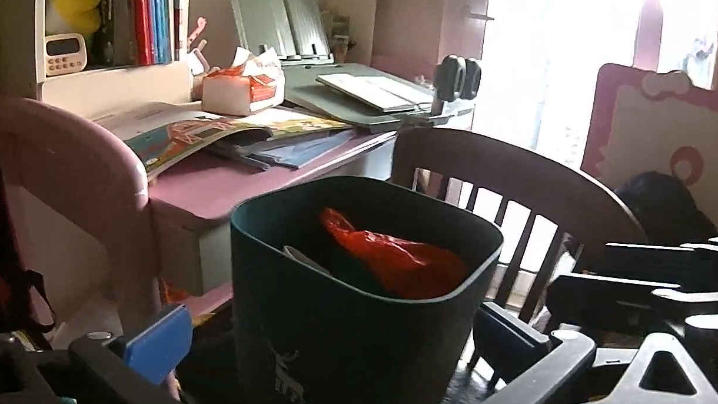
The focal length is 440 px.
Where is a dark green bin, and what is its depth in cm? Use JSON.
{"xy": [326, 353], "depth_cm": 32.7}
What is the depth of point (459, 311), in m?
0.324
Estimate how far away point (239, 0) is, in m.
0.935
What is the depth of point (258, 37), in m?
0.976
